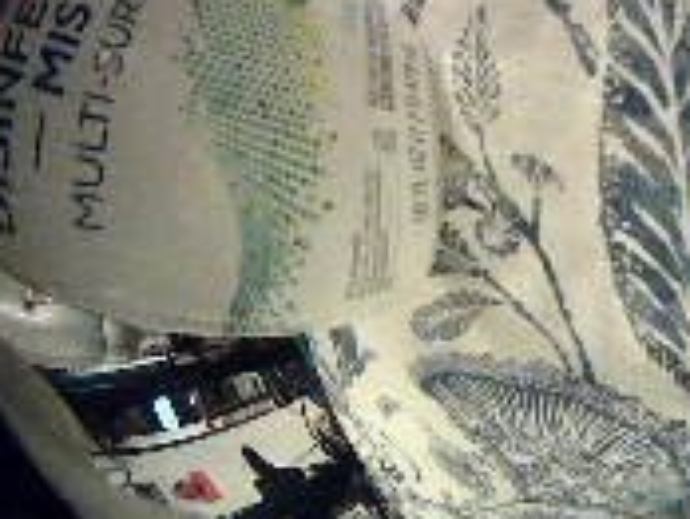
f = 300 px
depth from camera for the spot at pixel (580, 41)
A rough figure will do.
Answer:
4 cm
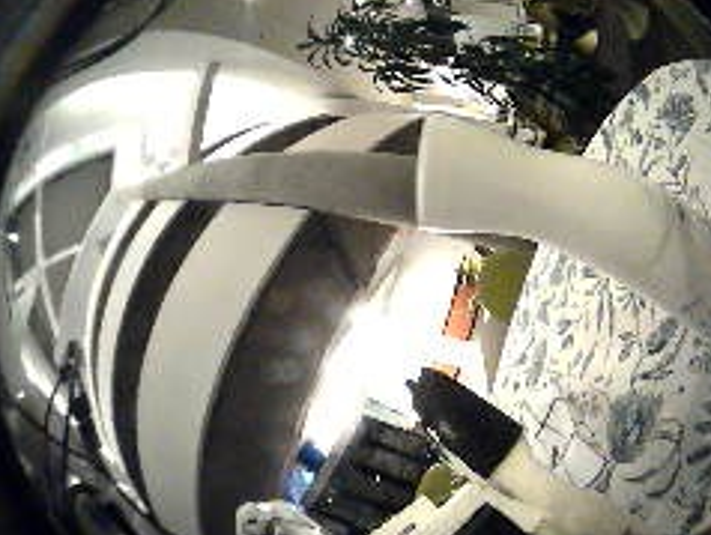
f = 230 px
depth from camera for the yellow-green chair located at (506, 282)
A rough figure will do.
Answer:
117 cm
